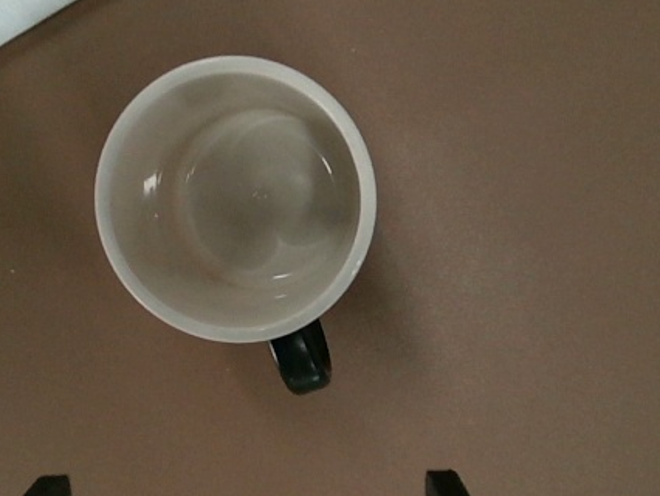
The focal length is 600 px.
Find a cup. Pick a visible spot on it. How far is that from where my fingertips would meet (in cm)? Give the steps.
Where the fingertips would meet: at (250, 481), depth ≈ 16.4 cm
Cup: at (236, 186), depth ≈ 28.9 cm
Forward = object depth − fingertip depth = 28.9 − 16.4 = 12.5 cm
Right of the fingertips ≈ -1.5 cm
Down from the fingertips ≈ -9.6 cm
Total distance = √(forward² + right² + down²) = √(12.5² + (-1.5)² + (-9.6)²) = 15.8 cm
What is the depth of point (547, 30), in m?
0.27
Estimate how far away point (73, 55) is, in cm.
28.8
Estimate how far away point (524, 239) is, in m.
0.28
